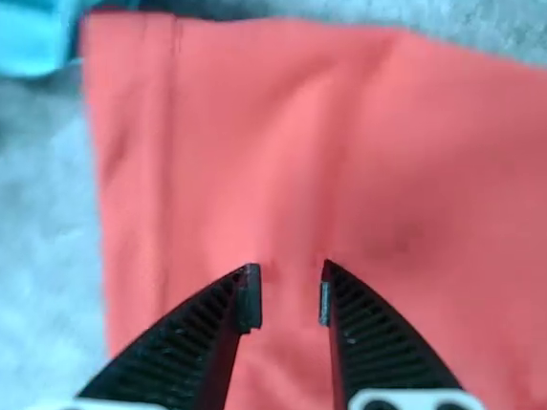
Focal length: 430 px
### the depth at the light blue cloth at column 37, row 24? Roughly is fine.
Roughly 10 centimeters.

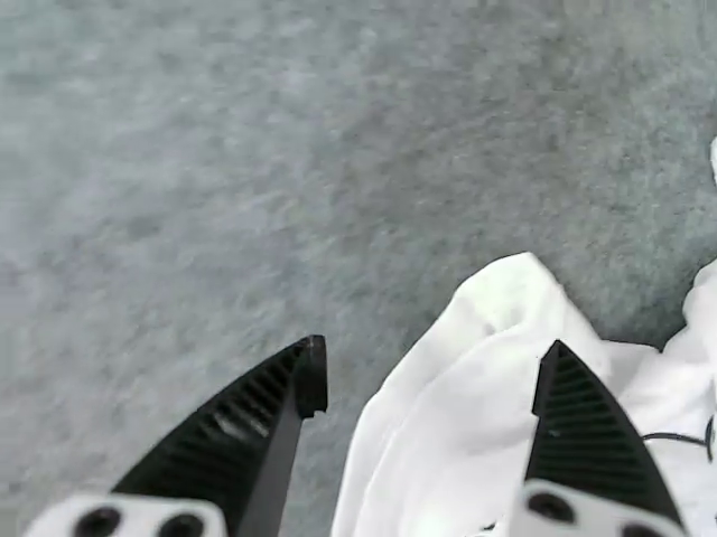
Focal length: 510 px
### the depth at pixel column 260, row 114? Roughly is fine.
Roughly 17 centimeters.

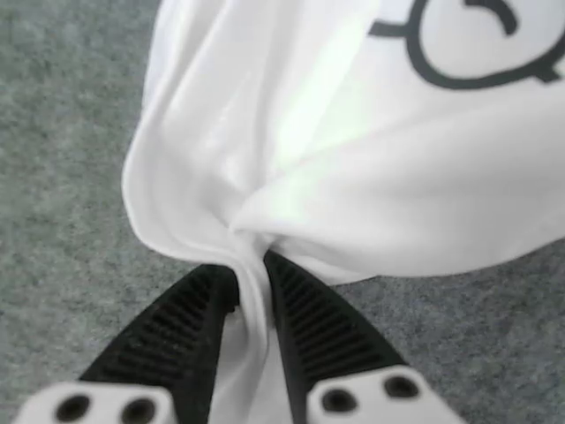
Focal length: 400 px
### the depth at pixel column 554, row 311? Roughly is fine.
Roughly 12 centimeters.

